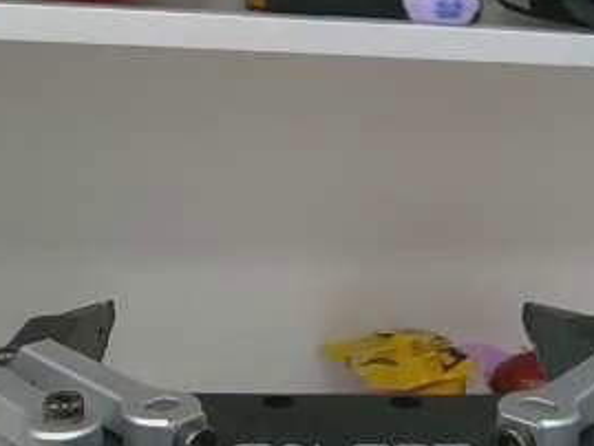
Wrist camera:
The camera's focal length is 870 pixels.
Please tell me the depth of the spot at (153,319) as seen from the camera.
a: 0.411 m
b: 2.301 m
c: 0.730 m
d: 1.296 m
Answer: c
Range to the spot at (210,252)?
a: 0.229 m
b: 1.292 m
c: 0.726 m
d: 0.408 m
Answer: c
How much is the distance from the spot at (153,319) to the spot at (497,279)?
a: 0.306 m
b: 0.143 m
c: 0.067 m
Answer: a
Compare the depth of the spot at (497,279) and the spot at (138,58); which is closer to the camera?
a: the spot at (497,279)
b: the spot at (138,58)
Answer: b
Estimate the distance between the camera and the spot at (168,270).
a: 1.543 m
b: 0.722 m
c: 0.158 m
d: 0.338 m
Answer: b
